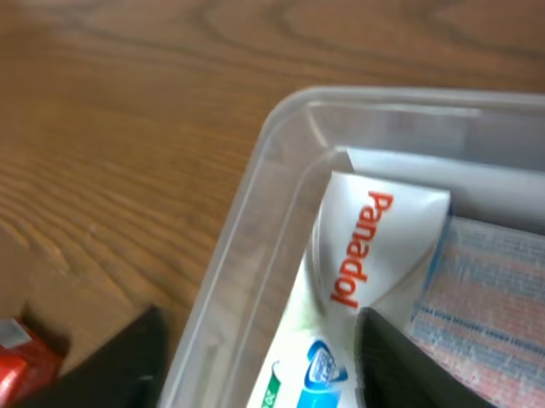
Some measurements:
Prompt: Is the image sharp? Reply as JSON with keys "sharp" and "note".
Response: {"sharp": false, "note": "The picture is somewhat soft, and the dark shapes at the bottom are very blurry."}

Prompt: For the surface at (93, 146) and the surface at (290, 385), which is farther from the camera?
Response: The surface at (93, 146)

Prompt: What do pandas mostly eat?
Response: Giant pandas mostly eat bamboo.

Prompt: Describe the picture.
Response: A clear plastic bin on a brown wood-grain surface holds a white box with red lettering and other packaging, with a red item at the left edge and blurry dark gripper tips at the bottom.

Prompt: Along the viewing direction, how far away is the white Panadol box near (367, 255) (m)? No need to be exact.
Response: About 0.14 m

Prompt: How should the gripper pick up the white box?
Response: Grip it gently by its sides so the thin cardboard isn't crushed, and lift it straight up clear of the bin walls.

